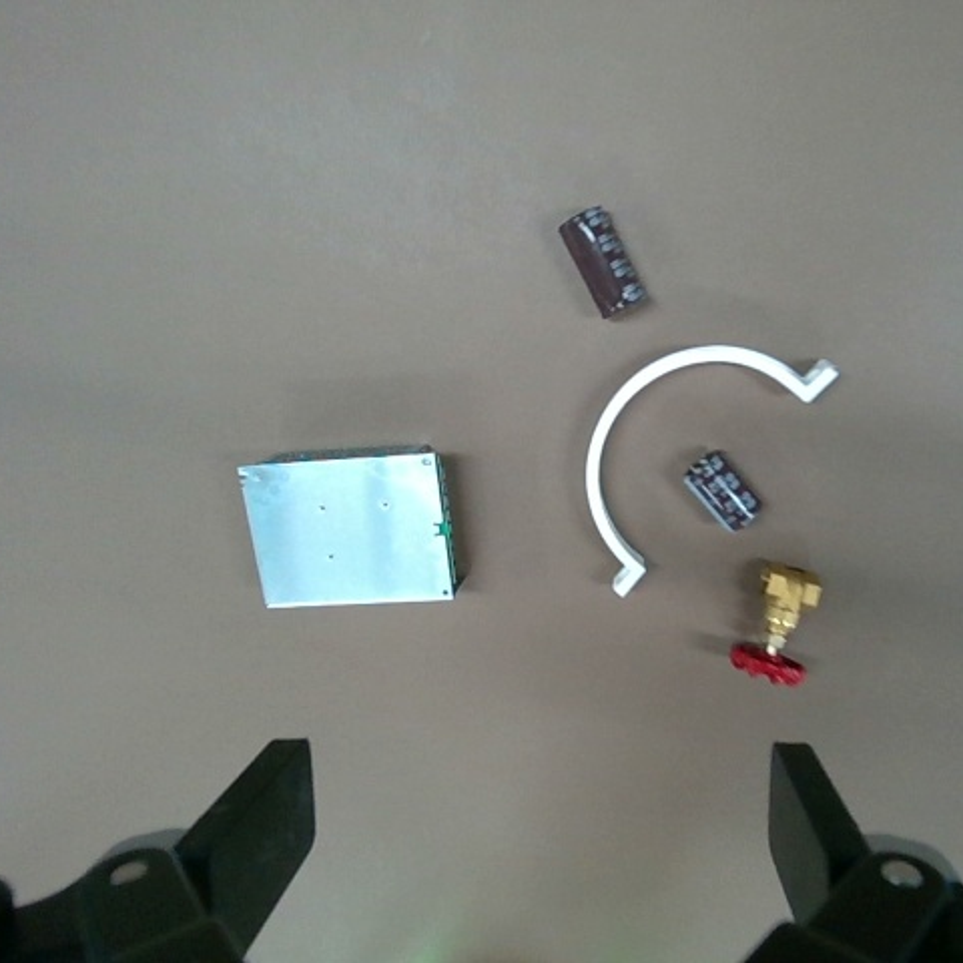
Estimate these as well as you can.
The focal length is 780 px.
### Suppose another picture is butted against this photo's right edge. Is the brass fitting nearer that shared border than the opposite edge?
yes

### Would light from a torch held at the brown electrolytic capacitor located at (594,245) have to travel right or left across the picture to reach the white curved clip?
right

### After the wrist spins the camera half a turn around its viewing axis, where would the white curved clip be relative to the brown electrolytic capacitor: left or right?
left

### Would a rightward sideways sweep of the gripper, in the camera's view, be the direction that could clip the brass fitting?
yes

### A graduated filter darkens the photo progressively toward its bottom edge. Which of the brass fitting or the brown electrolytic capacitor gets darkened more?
the brass fitting

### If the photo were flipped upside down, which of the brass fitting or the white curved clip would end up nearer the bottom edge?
the white curved clip

